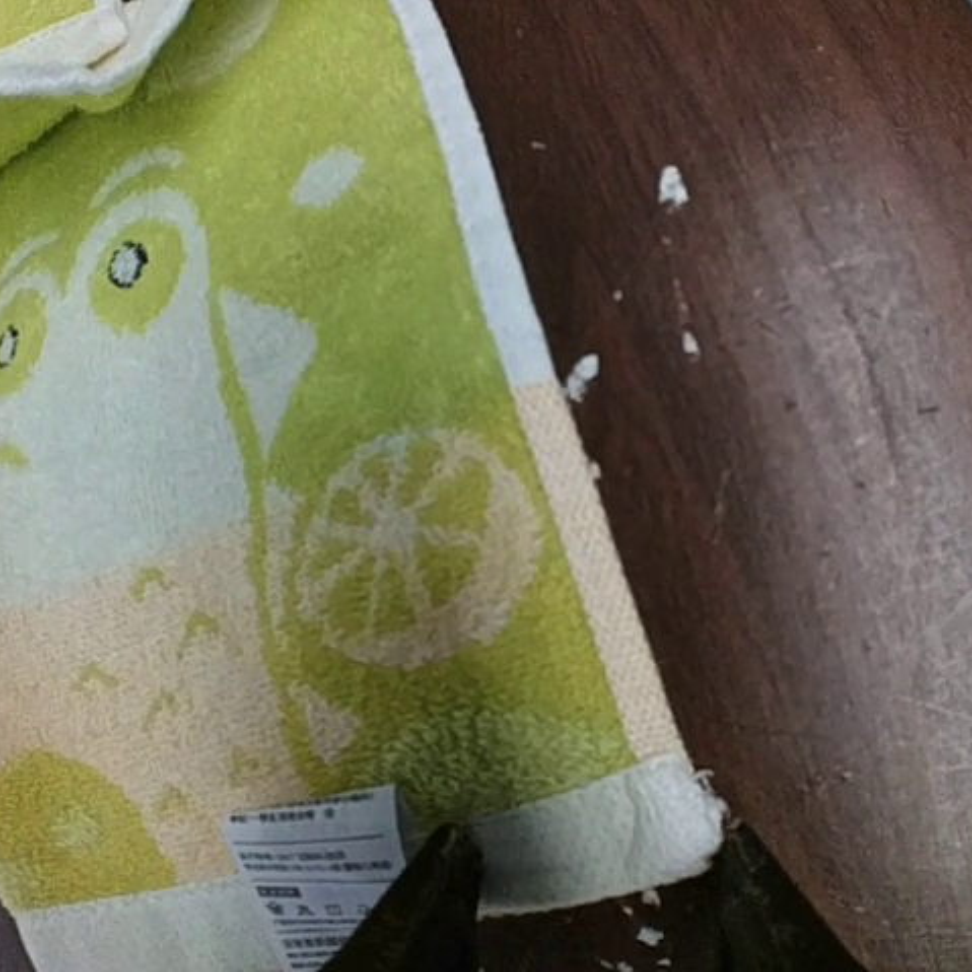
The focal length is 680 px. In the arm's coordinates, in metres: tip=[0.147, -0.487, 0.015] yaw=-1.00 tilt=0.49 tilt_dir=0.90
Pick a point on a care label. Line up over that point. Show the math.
Care label: pixel (321, 861)
Where the gripper would land: (593, 858)
Offset right in the picture ≈ -0.039 m
Offset up in the picture ≈ 0.000 m
Picture right, in the arm's axes = (cos(yaw), sin(yaw)) = (cos(-1.00), sin(-1.00)) = (0.540, -0.841)
Picture up, in the arm's axes = (-sin(yaw), cos(yaw)) = (0.841, 0.540)
Move = offset right × picture right + offset up × picture up = -0.039 × (0.540, -0.841) + 0.000 × (0.841, 0.540) = (-0.021, 0.033) m
Target = tip + move = (0.147, -0.487) + (-0.021, 0.033) = (0.126, -0.454) m
Distance to move = √((-0.021)² + 0.033²) = 0.039 m
Lined up before moving (within 0.02 m)? 0.039 ≥ 0.02, so no
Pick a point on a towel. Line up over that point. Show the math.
Towel: pixel (264, 534)
Where the gripper would land: (593, 858)
Offset right in the picture ≈ -0.050 m
Offset up in the picture ≈ 0.049 m
Picture right, in the arm's axes = (cos(yaw), sin(yaw)) = (cos(-1.00), sin(-1.00)) = (0.540, -0.841)
Picture up, in the arm's axes = (-sin(yaw), cos(yaw)) = (0.841, 0.540)
Move = offset right × picture right + offset up × picture up = -0.050 × (0.540, -0.841) + 0.049 × (0.841, 0.540) = (0.014, 0.069) m
Target = tip + move = (0.147, -0.487) + (0.014, 0.069) = (0.161, -0.418) m
Distance to move = √(0.014² + 0.069²) = 0.070 m
Lined up before moving (within 0.02 m)? 0.070 ≥ 0.02, so no
